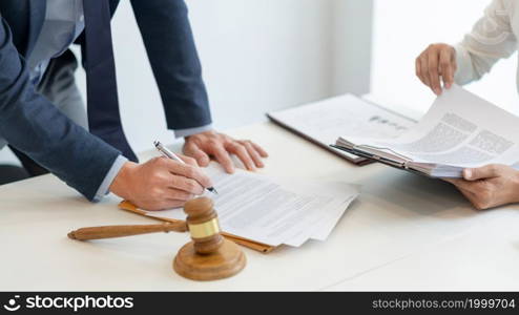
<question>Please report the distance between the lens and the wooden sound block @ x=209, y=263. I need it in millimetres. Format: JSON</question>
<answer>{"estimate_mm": 1239}</answer>
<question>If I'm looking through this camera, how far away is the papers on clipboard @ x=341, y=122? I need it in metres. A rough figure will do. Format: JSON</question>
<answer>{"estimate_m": 1.69}</answer>
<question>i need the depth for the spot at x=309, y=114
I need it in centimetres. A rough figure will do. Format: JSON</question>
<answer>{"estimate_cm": 174}</answer>
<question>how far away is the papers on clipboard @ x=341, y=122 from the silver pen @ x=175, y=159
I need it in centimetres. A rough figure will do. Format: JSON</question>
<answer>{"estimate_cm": 37}</answer>
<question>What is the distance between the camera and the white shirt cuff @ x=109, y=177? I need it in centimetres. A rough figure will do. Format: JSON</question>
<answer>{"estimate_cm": 142}</answer>
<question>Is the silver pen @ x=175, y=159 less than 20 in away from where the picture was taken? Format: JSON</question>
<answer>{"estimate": false}</answer>
